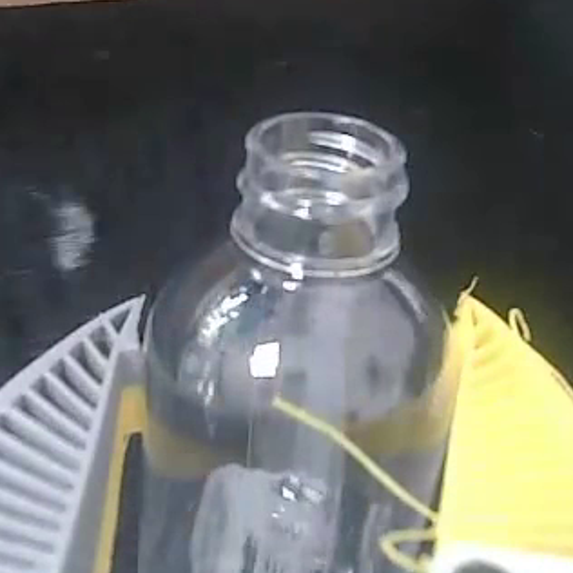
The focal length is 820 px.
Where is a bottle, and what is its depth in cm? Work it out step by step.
Location: (265, 521)
Opposite edges: (146, 382), (447, 389)
Apparent size = √((447 - 146)² + (389 - 382)²) = 301 px
True size ≈ 4.0 cm
Distance from the camera = focal length × true size / apparent size = 820 × 4.0 / 301 = 10.9 cm
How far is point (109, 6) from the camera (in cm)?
16.6
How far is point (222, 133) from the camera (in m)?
0.165
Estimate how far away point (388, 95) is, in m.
0.167
